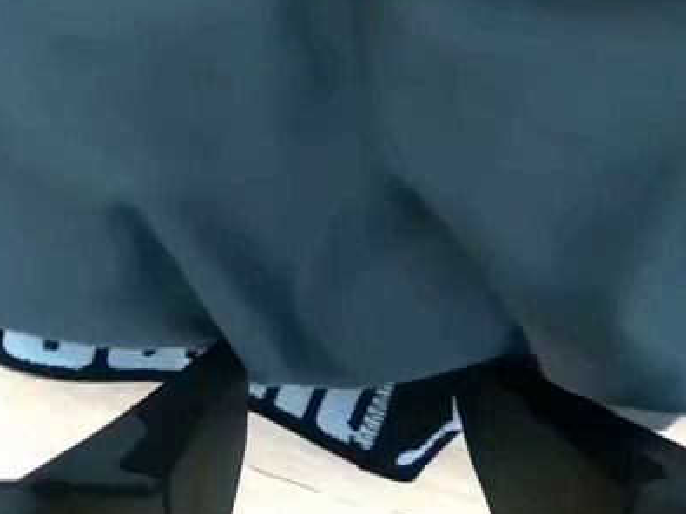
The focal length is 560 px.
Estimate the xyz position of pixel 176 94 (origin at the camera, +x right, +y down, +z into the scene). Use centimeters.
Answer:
(-2.8, -2.7, 9.1)

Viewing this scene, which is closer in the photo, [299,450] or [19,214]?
[19,214]

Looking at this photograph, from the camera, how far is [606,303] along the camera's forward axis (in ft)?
0.247

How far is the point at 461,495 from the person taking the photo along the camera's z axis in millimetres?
125

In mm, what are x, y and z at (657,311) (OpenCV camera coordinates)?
(40, 7, 74)

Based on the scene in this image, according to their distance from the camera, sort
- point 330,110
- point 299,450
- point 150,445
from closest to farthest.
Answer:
point 150,445 < point 330,110 < point 299,450

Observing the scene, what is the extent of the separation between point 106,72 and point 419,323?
0.066m

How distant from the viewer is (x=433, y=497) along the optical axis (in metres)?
0.124

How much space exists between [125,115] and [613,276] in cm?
7.8

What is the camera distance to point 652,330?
7.4cm

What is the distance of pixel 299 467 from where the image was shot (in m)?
0.119

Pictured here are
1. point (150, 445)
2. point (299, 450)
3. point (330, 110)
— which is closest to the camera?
point (150, 445)

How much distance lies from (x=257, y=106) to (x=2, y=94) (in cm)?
4.3

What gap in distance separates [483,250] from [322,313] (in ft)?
0.094

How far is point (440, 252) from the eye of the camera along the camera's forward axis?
88 mm

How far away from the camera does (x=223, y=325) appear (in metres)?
0.095

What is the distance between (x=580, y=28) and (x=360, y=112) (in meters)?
0.031

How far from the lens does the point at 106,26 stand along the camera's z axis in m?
0.088

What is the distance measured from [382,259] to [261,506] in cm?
6.6

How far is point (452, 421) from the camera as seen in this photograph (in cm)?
11.1

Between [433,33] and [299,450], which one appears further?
[299,450]

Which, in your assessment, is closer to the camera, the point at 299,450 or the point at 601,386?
the point at 601,386

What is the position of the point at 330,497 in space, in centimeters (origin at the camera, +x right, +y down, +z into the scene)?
(-0.3, 5.2, 12.0)
